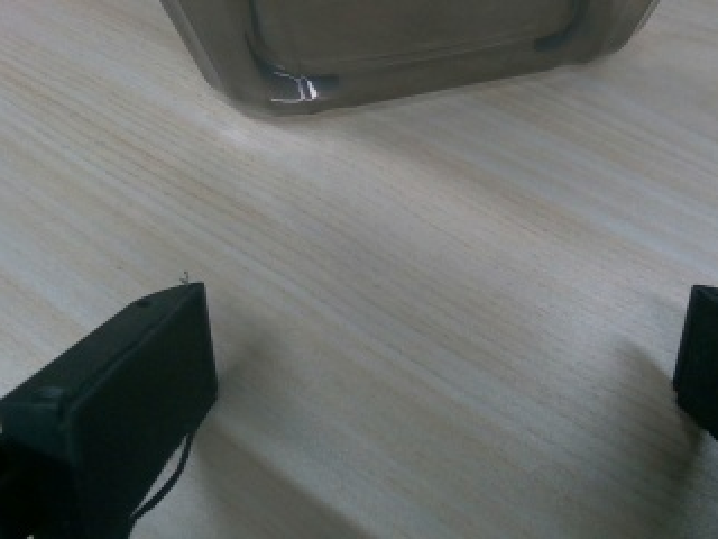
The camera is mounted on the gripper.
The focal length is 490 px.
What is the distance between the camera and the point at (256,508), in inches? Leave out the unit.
3.6

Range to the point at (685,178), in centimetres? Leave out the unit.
11.5

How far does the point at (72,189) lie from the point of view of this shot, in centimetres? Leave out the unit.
12.7

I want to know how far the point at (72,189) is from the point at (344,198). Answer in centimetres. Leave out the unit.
6.8

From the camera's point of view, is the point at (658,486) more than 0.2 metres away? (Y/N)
N

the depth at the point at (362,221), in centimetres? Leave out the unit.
11.6

